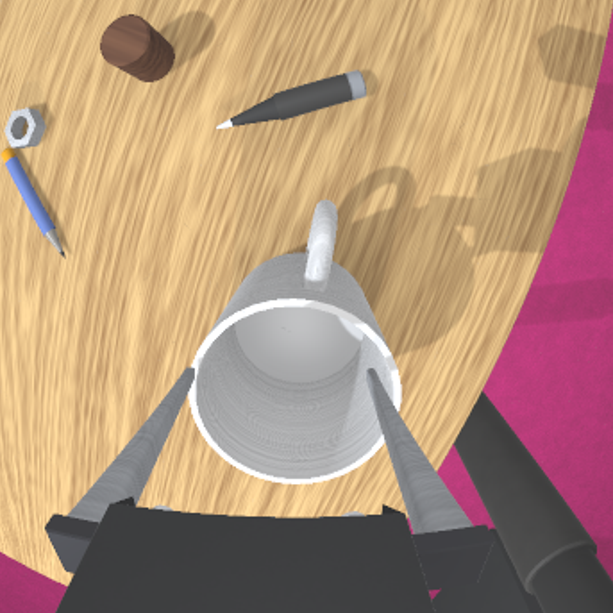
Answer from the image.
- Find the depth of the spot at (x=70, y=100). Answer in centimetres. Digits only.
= 23.3
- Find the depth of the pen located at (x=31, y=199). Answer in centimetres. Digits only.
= 24.3
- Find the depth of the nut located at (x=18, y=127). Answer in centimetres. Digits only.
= 23.2
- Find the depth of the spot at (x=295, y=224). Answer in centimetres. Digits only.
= 25.7
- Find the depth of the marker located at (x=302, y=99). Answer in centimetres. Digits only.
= 21.9
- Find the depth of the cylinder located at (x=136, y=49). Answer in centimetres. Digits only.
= 18.3
